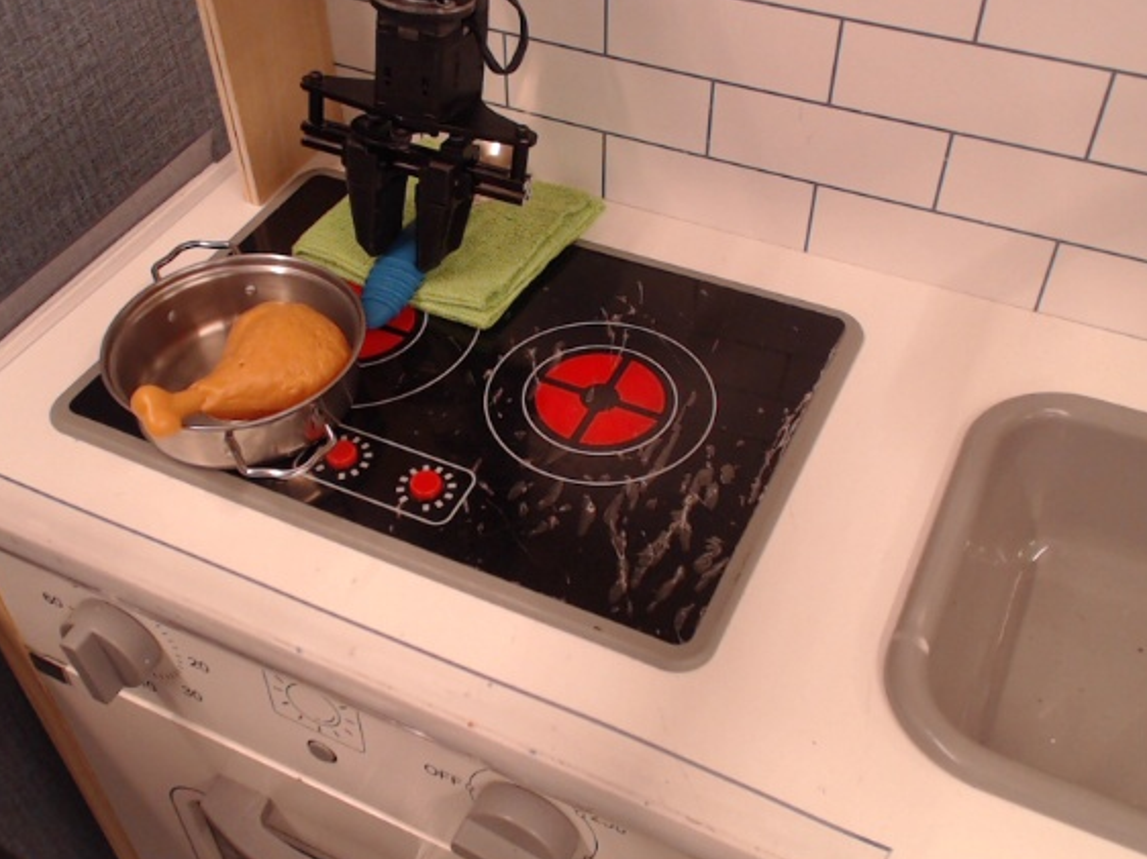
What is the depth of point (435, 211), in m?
0.50
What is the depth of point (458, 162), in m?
0.49
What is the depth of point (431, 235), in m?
0.51
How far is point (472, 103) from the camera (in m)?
0.51
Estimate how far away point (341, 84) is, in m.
0.51
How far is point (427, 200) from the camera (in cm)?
50.0
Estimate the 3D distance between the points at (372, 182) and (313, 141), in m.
0.03
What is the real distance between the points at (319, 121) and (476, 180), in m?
0.07
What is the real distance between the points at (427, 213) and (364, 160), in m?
0.03
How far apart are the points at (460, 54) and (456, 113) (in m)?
0.02
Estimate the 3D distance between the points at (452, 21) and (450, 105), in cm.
3.4
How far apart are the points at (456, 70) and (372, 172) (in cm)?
5.3
